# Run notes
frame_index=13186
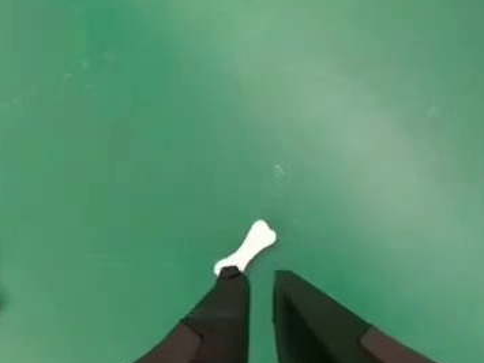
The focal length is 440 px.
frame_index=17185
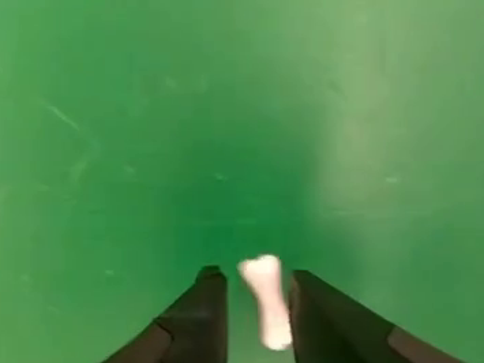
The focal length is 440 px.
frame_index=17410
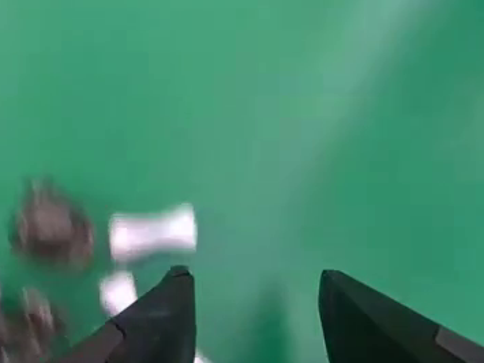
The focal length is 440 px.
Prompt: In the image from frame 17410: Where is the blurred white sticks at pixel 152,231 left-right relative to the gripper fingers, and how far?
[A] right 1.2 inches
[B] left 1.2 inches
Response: B

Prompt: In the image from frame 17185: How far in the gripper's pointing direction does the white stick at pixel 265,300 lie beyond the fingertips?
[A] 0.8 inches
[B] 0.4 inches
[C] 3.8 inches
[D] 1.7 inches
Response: A

